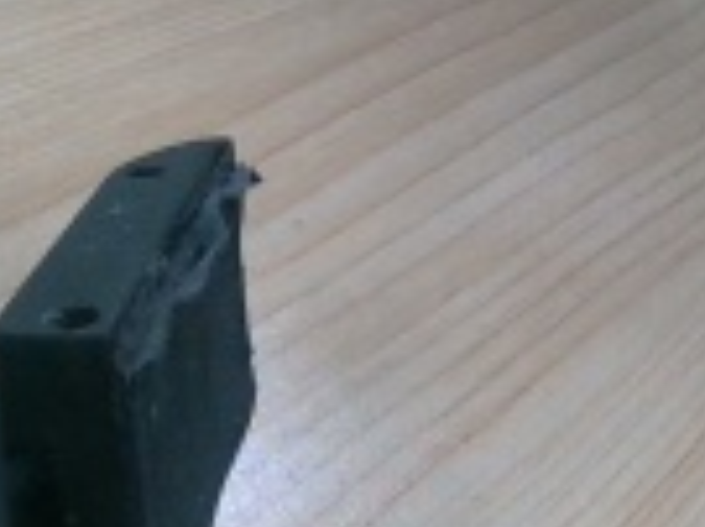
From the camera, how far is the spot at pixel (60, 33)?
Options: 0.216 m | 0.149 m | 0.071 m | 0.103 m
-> 0.216 m
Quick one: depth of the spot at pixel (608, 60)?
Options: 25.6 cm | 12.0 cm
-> 25.6 cm
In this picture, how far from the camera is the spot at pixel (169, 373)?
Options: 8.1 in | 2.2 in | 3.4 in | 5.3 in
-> 3.4 in
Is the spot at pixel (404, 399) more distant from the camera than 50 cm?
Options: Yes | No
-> No
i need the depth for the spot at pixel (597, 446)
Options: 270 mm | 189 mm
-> 189 mm
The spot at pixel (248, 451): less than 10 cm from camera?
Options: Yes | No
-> No
